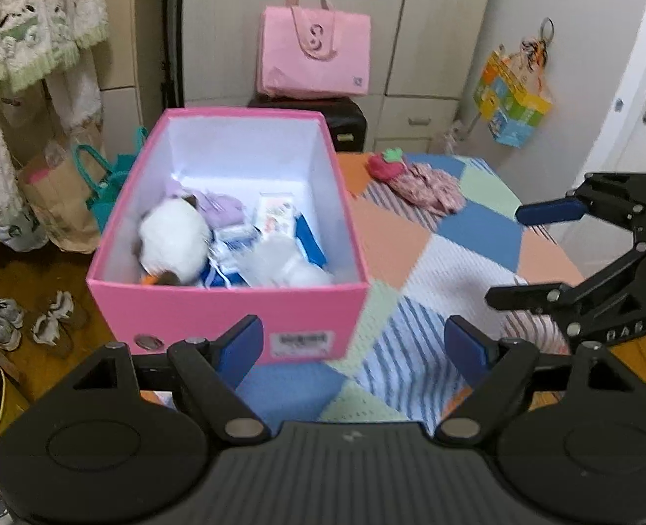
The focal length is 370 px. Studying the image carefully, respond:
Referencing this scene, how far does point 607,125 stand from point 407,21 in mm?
711

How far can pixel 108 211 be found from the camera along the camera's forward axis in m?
0.87

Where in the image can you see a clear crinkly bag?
[286,266]

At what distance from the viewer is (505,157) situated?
110.8 centimetres

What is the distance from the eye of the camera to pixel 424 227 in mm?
476

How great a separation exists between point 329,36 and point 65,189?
870 millimetres

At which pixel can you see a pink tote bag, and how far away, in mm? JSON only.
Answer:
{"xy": [314, 56], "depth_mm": 913}

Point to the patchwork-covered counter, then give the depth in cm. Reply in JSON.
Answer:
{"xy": [469, 247], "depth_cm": 45.8}

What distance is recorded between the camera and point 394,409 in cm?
30.3

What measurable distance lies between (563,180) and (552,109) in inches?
8.31

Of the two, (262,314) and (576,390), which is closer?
(576,390)

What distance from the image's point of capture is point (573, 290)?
15.4 centimetres

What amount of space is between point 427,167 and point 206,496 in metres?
0.52

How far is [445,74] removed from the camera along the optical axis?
1.19 meters

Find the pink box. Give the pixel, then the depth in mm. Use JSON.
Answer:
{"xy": [227, 311], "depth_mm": 248}

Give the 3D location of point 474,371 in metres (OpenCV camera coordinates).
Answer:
(0.048, 0.036, 0.108)

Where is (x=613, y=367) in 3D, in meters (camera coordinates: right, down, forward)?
(0.071, 0.028, 0.068)

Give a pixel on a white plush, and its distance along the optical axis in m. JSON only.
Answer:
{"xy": [175, 238], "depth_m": 0.314}

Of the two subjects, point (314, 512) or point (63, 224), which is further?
point (63, 224)

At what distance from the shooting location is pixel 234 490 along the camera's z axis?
0.05m

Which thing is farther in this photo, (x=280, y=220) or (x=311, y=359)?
(x=280, y=220)

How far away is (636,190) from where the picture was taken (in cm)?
17.0
